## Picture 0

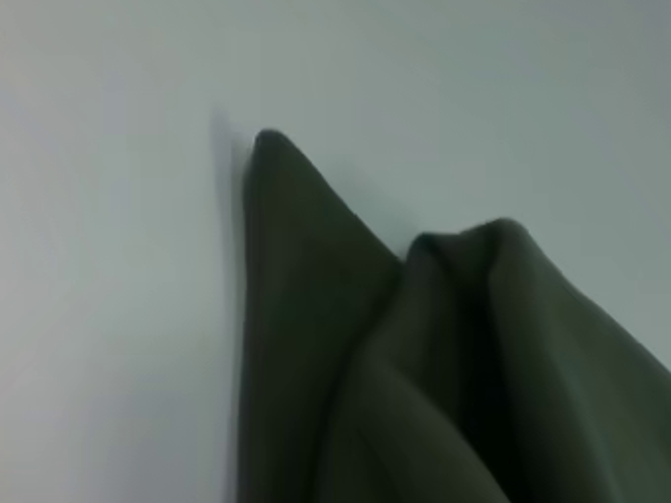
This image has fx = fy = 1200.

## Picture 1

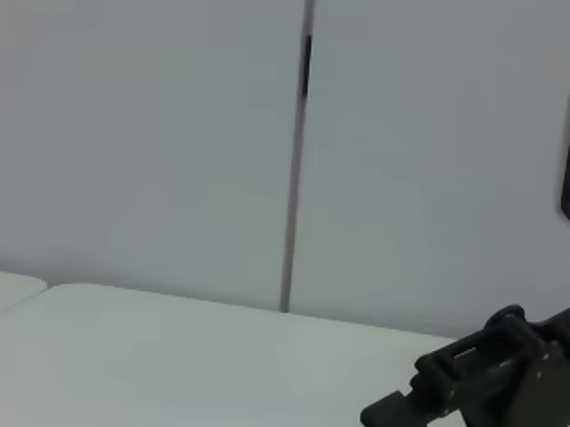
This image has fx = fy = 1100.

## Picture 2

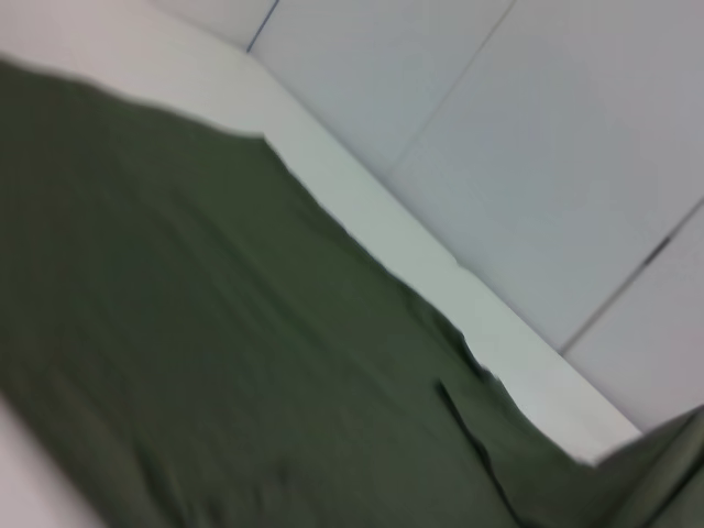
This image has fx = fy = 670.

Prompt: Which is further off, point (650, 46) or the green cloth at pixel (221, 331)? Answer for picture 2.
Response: point (650, 46)

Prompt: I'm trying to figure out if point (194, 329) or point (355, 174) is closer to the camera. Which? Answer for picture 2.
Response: point (194, 329)

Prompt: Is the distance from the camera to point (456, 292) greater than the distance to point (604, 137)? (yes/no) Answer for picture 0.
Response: no

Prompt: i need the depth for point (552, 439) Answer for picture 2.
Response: 0.632 m

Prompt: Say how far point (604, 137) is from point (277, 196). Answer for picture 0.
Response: 0.299 m

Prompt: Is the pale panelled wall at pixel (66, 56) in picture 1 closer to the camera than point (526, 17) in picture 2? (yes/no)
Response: yes

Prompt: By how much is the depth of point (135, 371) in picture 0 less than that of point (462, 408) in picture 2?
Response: 0.325 m

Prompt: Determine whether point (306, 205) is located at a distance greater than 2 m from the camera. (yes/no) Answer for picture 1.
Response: no

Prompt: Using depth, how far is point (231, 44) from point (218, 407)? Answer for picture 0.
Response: 0.120 m

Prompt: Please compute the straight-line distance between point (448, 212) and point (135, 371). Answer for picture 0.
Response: 0.171 m

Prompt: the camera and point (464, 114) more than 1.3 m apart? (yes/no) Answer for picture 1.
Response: no

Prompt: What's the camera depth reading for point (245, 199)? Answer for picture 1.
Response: 0.824 m

